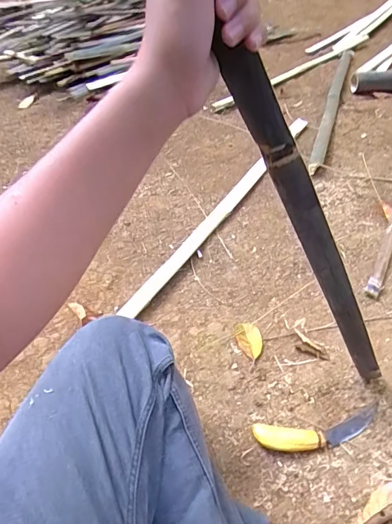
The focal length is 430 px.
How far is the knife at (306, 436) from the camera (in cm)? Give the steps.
Edges: (253, 436), (375, 415)
Physical span across the line of sight ~ 19.6 cm
Apparent span = sqrt((375 - 253)**2 + (436 - 415)**2) = 124 px
Distance = focal length * physical span / apparent span = 430 * 19.6 / 124 = 68.0 cm
